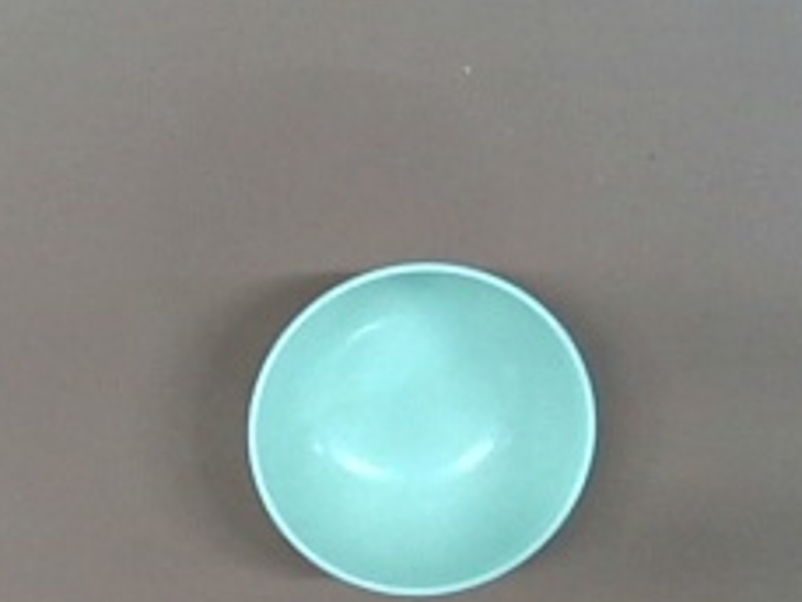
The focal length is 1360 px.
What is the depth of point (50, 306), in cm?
57.0
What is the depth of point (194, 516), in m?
0.594
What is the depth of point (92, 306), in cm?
57.0
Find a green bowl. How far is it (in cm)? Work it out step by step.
Pixel: (425, 397)
Edge pixels: (250, 428), (593, 428)
Apparent size = 593 - 250 = 343 px
Actual size ≈ 13.7 cm
Distance from the camera = focal length · actual size / apparent size = 1360 · 13.7 / 343 = 54.3 cm
